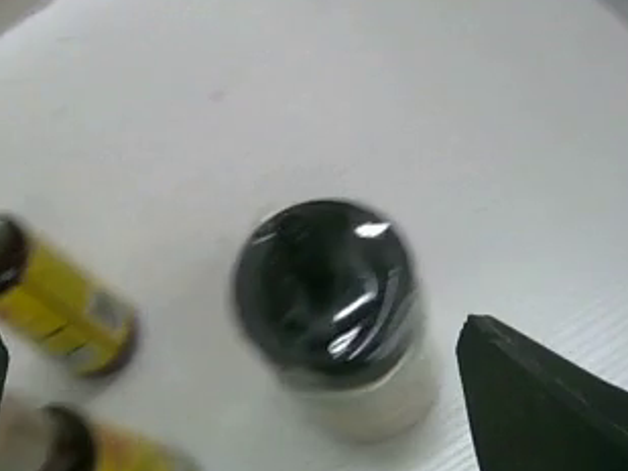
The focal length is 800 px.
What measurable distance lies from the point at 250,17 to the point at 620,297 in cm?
25.2

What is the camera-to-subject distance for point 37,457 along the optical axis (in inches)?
9.29

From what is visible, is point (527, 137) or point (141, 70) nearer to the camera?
point (527, 137)

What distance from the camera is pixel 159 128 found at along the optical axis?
0.440 m

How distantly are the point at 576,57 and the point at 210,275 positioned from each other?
0.699 feet

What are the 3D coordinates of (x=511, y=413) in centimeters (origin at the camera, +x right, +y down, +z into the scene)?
(2.9, 2.7, 12.2)

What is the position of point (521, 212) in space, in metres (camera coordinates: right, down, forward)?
(0.096, -0.011, 0.380)

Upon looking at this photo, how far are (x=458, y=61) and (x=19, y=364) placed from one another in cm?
27.4

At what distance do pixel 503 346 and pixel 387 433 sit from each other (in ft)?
0.719

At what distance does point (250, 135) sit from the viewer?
42.6cm

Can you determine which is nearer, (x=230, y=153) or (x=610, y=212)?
(x=610, y=212)

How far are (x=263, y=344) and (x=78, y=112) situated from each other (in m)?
0.254

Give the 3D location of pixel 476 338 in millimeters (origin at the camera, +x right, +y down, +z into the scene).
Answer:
(28, 18, 141)

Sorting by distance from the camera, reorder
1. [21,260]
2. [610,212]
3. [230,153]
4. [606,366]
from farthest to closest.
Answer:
[230,153] → [610,212] → [606,366] → [21,260]

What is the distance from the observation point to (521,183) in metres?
0.386

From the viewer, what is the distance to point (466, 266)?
1.223ft

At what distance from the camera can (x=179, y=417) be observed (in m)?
0.367

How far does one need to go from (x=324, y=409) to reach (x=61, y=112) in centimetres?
25.9

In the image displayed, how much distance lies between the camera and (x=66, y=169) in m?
0.441

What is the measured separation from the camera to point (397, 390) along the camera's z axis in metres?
0.294

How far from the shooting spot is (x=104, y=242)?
41.5 centimetres

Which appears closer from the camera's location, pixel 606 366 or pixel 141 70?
pixel 606 366

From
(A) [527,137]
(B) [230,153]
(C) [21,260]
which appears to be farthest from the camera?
(B) [230,153]
